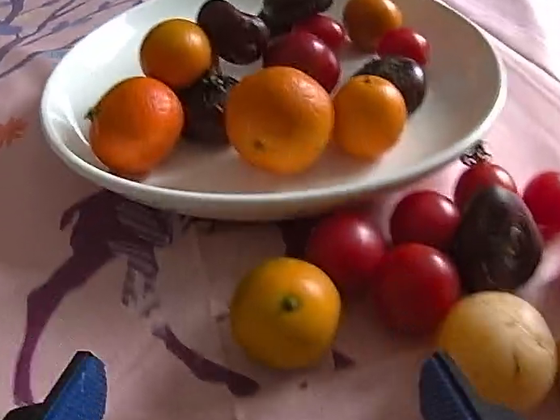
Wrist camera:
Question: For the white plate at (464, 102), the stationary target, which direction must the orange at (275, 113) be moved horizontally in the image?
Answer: right

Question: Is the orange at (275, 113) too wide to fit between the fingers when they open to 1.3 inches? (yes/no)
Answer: yes

